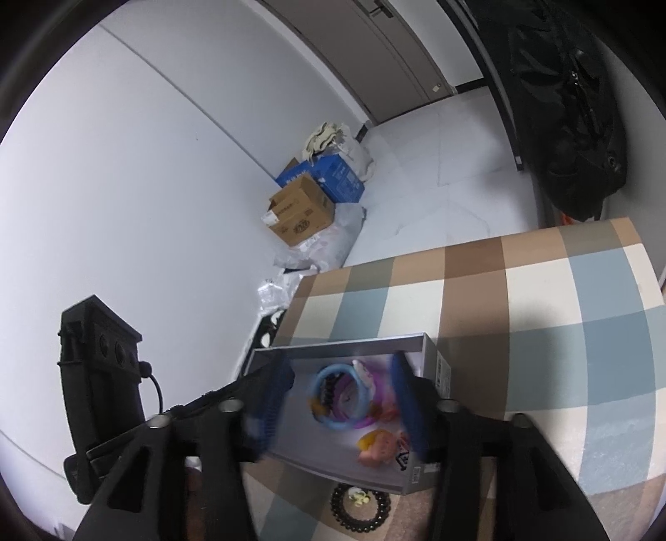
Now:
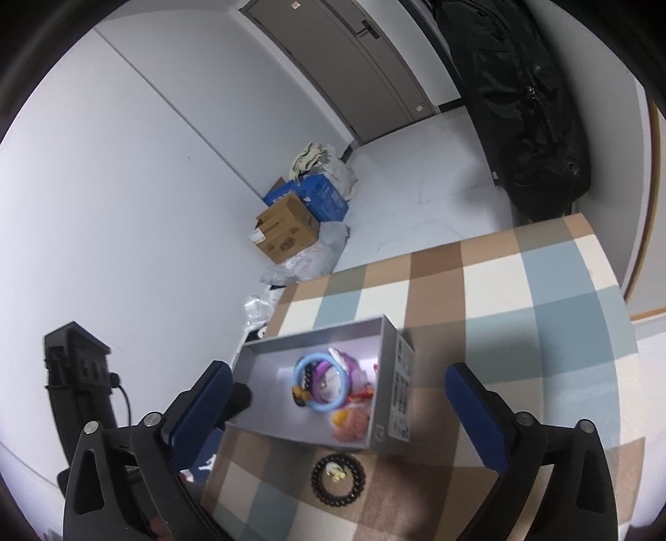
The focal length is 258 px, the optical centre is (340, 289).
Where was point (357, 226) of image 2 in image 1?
[373, 208]
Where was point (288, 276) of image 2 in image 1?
[302, 259]
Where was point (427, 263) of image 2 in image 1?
[464, 260]
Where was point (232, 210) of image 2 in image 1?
[244, 192]
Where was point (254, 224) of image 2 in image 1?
[267, 206]
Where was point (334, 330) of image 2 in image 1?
[366, 344]
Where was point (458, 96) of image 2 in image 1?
[479, 76]
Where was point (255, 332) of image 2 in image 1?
[268, 317]
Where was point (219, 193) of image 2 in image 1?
[230, 175]
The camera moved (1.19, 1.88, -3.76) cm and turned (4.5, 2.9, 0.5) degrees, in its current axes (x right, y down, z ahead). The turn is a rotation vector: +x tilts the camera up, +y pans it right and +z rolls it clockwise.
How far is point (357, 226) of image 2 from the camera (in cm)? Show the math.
Match in image 1: (373, 208)
Lens distortion: small
Corrected for the turn = (373, 208) rotated by (-4.5, -2.9, -0.5) degrees = (359, 230)
Disparity in y = 230 - 226 = 4 px, too small to triangulate
Depth by eye ≈ 129.2 cm
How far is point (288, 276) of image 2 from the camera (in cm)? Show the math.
Match in image 1: (302, 259)
Lens distortion: small
Corrected for the turn = (302, 259) rotated by (-4.5, -2.9, -0.5) degrees = (289, 280)
Disparity in y = 280 - 276 = 4 px, too small to triangulate
Depth by eye ≈ 117.1 cm
